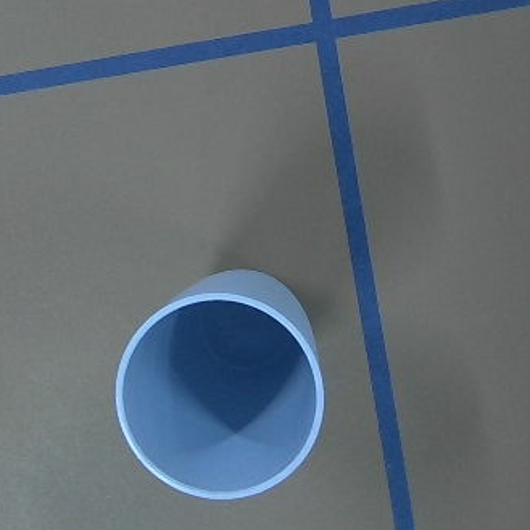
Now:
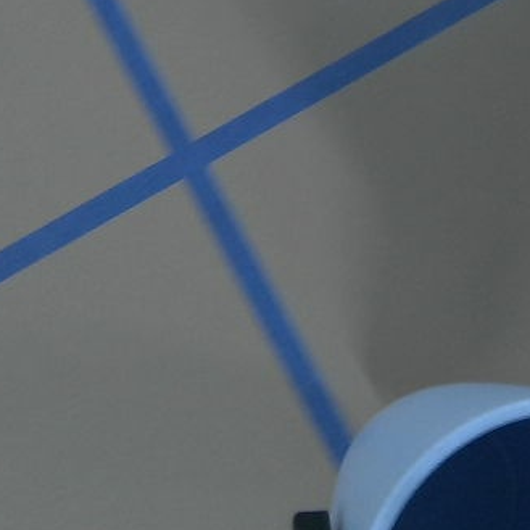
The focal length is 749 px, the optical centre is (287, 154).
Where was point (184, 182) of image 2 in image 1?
[314, 45]
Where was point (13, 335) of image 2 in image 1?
[168, 104]
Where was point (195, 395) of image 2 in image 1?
[270, 187]
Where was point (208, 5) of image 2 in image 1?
out of view
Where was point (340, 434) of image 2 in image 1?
[354, 247]
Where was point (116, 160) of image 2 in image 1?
[273, 13]
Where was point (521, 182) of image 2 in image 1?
out of view
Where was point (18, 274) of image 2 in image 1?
[184, 66]
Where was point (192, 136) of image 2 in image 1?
[330, 15]
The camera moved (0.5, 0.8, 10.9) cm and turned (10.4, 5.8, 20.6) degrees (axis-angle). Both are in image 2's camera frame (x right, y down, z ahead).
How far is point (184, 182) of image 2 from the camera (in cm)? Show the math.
In image 1: (314, 45)
Lens distortion: small
With the camera's turn undone = (314, 45) rotated by (-10.4, -5.8, -20.6) degrees = (224, 190)
Parallax in x = 224 - 184 = 40 px
Pixels from centre = 224 - 287 = -63 px
Depth = (focal length · move right - pixels from centre · move ahead) / parallax = (749 · 0.5 - (-63) · 10.9) / 40 = (374.5 - (-686.7)) / 40 = 1061.2 / 40 = 26.5 cm
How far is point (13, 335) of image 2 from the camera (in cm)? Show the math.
In image 1: (168, 104)
Lens distortion: small
With the camera's turn undone = (168, 104) rotated by (-10.4, -5.8, -20.6) degrees = (103, 299)
Parallax in x = 103 - 13 = 90 px
Pixels from centre = 103 - 287 = -184 px
Depth = (focal length · move right - pixels from centre · move ahead) / parallax = (749 · 0.5 - (-184) · 10.9) / 90 = (374.5 - (-2005.6)) / 90 = 2380.1 / 90 = 26.4 cm
